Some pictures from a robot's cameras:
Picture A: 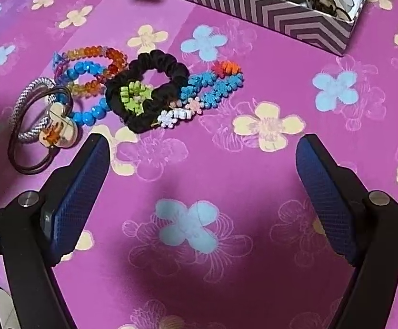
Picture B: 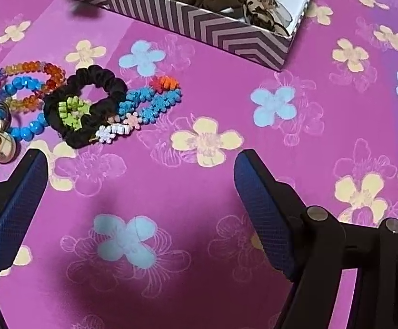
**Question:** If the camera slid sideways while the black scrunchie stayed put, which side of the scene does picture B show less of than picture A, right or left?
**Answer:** left

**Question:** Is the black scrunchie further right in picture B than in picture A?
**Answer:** no

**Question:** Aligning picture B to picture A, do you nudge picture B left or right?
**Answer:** right

